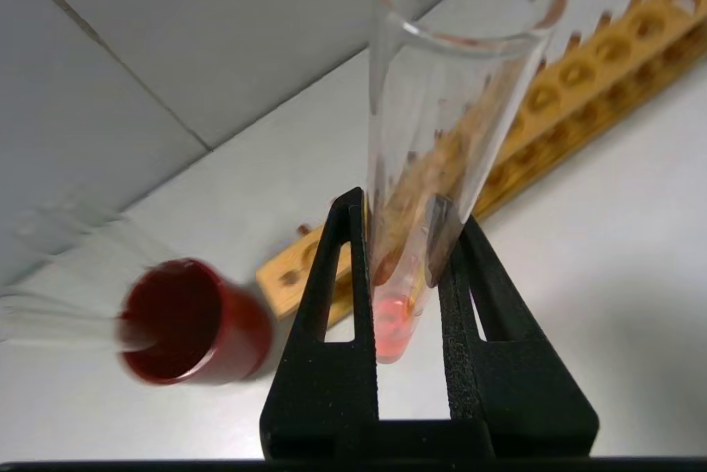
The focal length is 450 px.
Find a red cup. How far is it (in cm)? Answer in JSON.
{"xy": [205, 321], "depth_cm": 34.3}
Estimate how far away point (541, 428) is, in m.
0.066
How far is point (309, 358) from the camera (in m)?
0.079
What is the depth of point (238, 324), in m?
0.291
